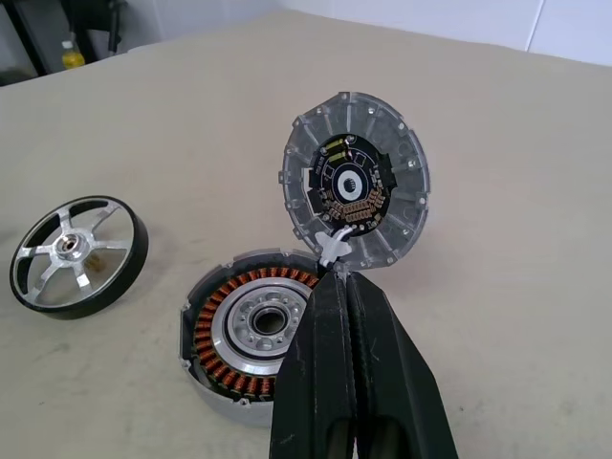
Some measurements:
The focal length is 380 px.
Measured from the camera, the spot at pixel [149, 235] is 0.280 meters away.
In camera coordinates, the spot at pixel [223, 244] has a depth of 0.265 meters.
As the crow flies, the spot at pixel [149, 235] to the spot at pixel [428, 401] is 0.257 meters.
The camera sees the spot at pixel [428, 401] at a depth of 0.062 meters.
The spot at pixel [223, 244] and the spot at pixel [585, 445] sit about 0.222 meters from each other.
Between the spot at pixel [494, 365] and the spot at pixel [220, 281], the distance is 0.152 meters.
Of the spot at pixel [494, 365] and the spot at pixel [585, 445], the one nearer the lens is the spot at pixel [585, 445].
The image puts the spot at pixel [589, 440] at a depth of 0.162 meters.
